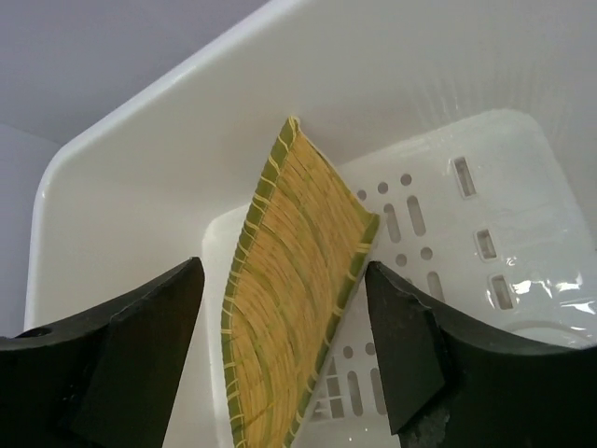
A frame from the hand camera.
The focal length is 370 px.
Which is nearer in depth, the surface at (426, 393) or the surface at (495, 212)?
surface at (426, 393)
Can you measure the surface at (460, 228) to the bin wall at (186, 120) (centimeters)? Just the number.
19.6
what is distance of the bin wall at (186, 120) to the camera
Give it in centimeters. Just the number.
23.1
What's the camera's distance to the surface at (221, 141) (centimeters)? Just the number.
25.6
For this image, determine the depth of the surface at (440, 199). Give it in centimeters. Just the number.
26.1
What's the depth of the surface at (460, 228) in this frame (centimeters)? Just the number.
25.0
